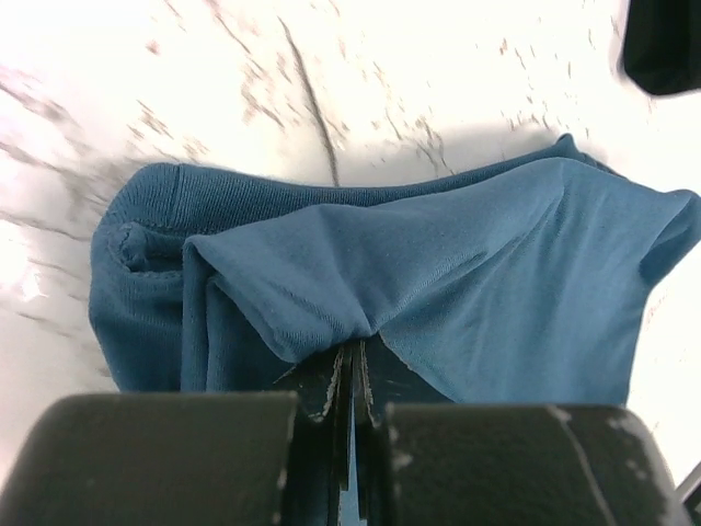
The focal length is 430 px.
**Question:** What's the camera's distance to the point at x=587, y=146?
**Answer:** 7.8 inches

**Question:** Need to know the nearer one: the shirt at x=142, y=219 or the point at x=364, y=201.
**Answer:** The shirt at x=142, y=219

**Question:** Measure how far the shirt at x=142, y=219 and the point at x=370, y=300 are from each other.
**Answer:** 2.6 inches

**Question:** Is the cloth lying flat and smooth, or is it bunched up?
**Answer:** It is bunched up, with loose folds and creases.

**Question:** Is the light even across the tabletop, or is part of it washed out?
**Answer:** Part of it is washed out, with a bright glare at the left side.

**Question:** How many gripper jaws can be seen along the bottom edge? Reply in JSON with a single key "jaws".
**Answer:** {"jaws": 2}

